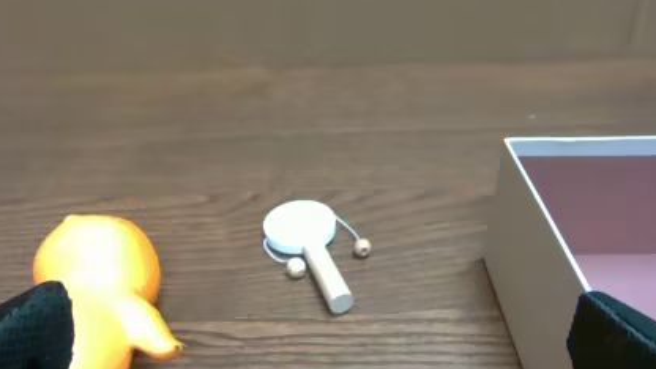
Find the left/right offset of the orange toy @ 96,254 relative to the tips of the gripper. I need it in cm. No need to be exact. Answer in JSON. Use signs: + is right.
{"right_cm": -12}
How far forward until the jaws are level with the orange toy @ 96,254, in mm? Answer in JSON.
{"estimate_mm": 137}
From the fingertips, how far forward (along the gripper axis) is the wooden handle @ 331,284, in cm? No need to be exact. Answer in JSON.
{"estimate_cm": 16}
